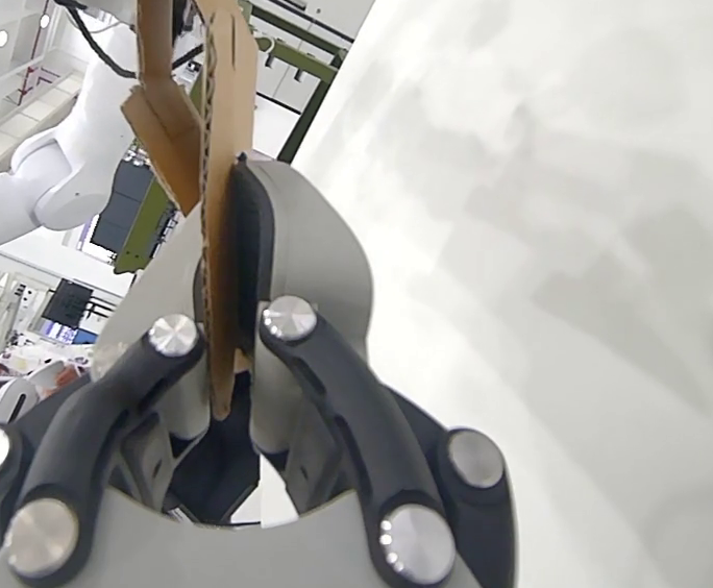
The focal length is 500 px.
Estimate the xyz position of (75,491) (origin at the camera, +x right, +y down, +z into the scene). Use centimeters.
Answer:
(-3.5, 2.6, 6.4)

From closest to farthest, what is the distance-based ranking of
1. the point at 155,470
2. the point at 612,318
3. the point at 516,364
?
1. the point at 155,470
2. the point at 612,318
3. the point at 516,364

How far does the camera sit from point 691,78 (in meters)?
0.211

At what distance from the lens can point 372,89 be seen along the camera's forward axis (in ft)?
1.724

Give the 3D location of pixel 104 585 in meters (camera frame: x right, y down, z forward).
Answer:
(-0.028, 0.034, 0.059)

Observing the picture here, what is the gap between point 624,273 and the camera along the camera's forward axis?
0.723 ft

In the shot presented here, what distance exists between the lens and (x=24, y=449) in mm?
69

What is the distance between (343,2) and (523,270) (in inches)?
55.99

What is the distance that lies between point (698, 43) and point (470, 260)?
149mm

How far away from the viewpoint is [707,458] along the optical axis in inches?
7.04

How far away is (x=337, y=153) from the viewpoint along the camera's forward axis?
570mm

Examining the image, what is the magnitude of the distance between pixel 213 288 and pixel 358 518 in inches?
2.08

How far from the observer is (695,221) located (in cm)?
19.9

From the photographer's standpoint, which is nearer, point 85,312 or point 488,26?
point 488,26

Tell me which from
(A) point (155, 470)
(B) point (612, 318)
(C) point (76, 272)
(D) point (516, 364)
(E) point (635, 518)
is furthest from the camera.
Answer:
(C) point (76, 272)

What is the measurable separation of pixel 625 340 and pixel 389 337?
172 millimetres

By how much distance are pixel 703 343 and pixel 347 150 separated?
16.21 inches

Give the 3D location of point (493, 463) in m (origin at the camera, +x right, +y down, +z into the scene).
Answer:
(0.019, 0.023, 0.079)

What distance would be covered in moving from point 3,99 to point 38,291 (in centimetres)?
253.3

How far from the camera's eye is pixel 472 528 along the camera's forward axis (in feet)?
0.240

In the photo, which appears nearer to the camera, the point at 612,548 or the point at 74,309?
the point at 612,548

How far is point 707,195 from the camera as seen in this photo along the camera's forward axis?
197 millimetres

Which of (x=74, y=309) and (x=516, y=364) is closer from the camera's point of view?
(x=516, y=364)
